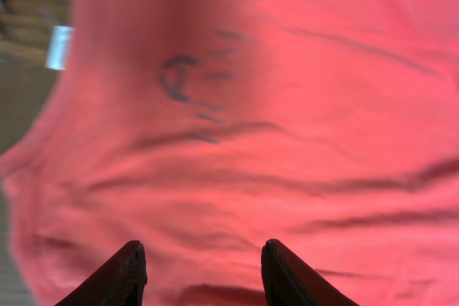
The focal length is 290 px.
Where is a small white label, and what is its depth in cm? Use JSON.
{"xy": [58, 47], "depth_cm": 21.2}
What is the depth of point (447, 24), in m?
0.26
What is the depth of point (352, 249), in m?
0.25
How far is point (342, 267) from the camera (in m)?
0.25
